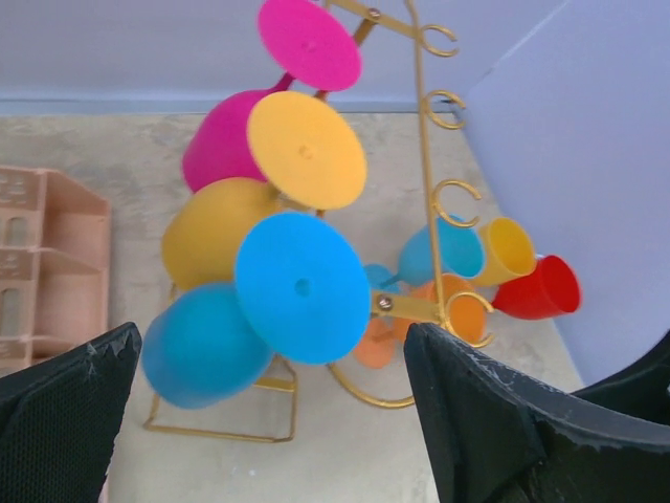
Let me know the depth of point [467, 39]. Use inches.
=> 31 inches
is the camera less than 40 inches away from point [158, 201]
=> Yes
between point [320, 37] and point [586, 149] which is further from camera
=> Point [586, 149]
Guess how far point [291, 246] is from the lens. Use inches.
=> 9 inches
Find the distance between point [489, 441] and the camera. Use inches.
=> 4 inches
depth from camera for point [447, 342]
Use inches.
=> 5 inches
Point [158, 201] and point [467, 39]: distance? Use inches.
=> 23 inches
